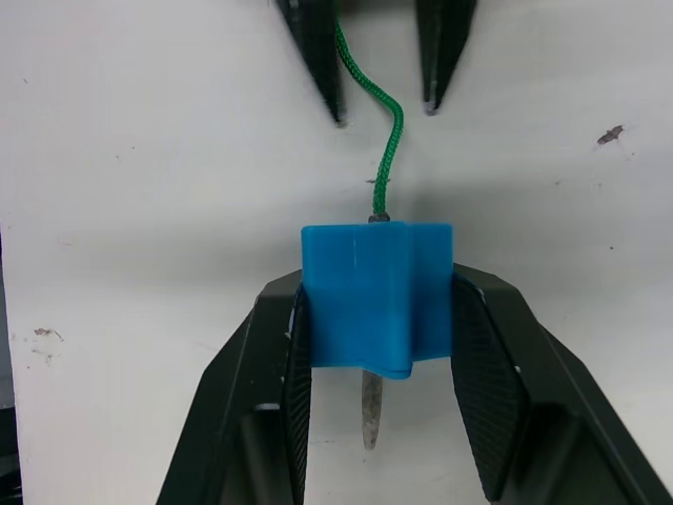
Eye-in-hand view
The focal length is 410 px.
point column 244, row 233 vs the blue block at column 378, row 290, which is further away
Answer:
Point column 244, row 233, it's more distant.
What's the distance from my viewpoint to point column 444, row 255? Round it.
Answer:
Approximately 3 inches.
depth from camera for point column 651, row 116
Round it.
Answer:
Approximately 4 inches.
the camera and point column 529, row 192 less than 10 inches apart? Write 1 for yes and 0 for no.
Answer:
1
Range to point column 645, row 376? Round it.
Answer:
Point column 645, row 376 sits about 4 inches away.
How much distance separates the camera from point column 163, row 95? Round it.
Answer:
The depth is 4 inches.
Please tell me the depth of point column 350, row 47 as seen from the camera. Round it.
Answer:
4 inches, roughly.
